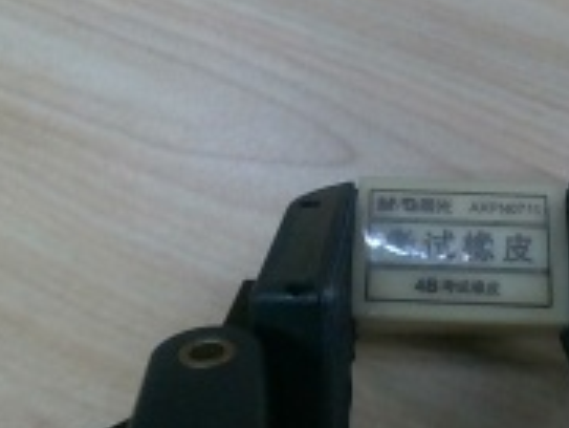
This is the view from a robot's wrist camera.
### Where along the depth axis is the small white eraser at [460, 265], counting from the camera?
roughly 8.8cm

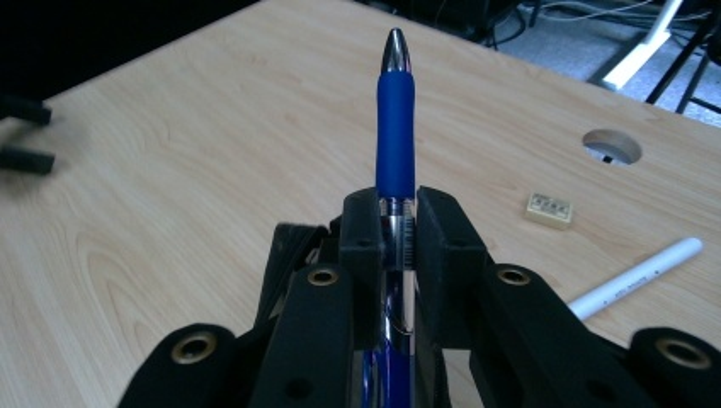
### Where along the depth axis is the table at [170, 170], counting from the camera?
roughly 36.5cm

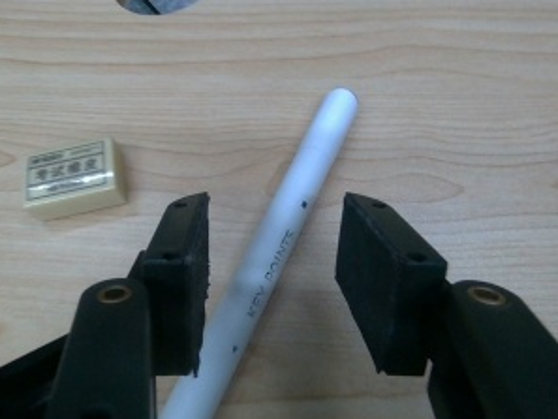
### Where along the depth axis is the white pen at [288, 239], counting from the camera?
roughly 12.4cm

